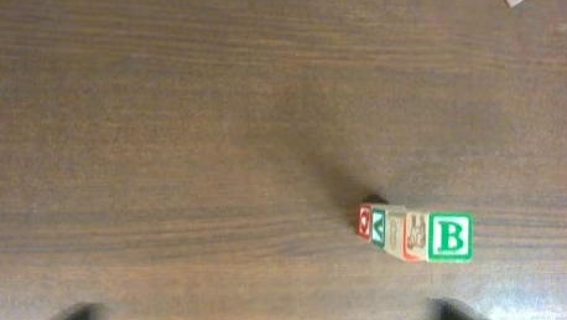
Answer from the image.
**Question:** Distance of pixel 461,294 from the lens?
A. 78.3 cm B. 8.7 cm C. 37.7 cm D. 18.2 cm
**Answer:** C

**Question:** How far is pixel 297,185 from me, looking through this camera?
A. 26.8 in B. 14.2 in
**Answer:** B

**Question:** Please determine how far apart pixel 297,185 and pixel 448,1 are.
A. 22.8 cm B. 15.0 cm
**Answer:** A

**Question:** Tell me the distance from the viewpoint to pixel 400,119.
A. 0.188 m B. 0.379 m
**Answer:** B

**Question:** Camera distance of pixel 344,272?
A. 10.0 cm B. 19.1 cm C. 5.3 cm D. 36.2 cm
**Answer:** D

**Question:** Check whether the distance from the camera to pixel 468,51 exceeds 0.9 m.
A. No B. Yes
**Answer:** A

